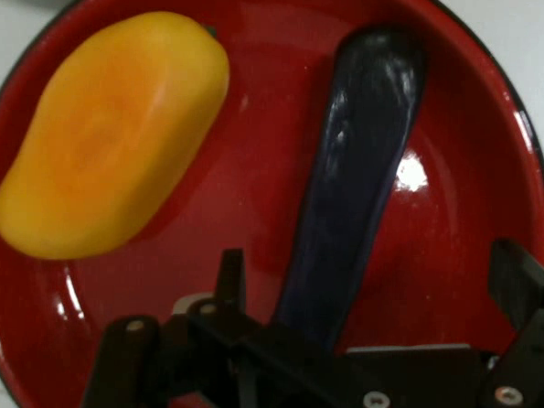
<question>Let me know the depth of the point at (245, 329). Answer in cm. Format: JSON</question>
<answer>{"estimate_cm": 12.6}</answer>
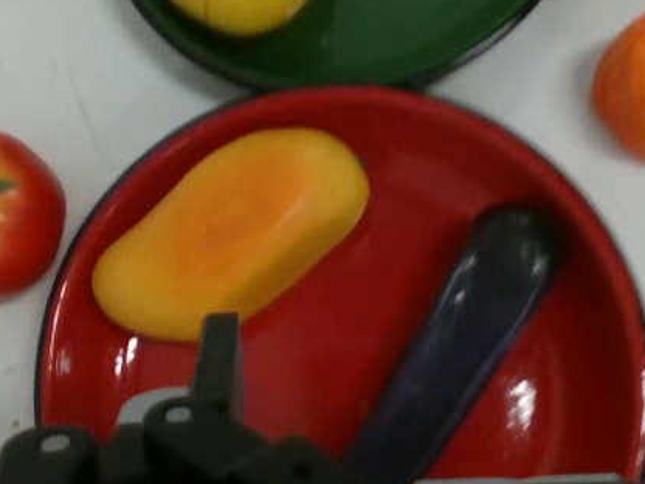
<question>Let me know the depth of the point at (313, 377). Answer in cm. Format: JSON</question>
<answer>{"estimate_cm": 39.6}</answer>
